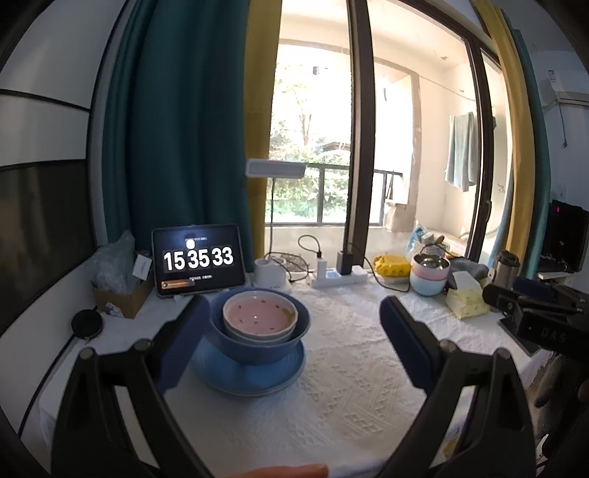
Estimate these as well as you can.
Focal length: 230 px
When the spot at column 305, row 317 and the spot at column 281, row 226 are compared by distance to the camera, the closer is the spot at column 305, row 317.
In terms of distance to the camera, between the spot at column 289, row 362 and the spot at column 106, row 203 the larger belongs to the spot at column 106, row 203.
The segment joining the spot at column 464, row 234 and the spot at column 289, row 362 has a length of 2.6 m.
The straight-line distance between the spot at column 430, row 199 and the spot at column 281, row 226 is 1.8 m.
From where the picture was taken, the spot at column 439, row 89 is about 1.9 m away.
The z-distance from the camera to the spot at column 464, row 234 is 2.1 m.
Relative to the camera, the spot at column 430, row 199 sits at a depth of 2.3 m.
